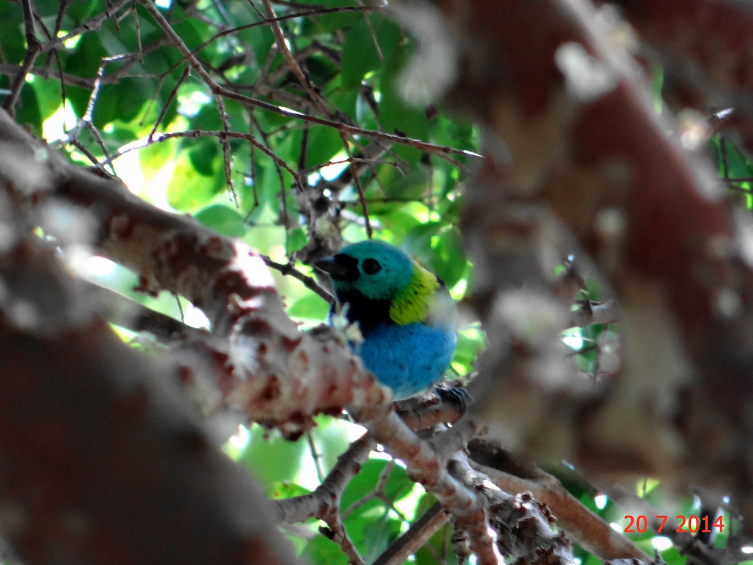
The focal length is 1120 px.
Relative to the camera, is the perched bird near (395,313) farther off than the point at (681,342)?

Yes.

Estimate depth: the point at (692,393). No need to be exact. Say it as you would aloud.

Two hundred forty-five millimetres.

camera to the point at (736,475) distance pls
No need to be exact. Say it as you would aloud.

Two hundred forty-four millimetres.

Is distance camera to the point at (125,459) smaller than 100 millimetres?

No.

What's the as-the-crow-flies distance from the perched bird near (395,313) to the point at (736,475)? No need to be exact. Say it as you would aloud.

Two hundred sixty-eight millimetres.

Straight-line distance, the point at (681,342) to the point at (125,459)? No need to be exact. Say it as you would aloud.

One hundred twenty-four millimetres.

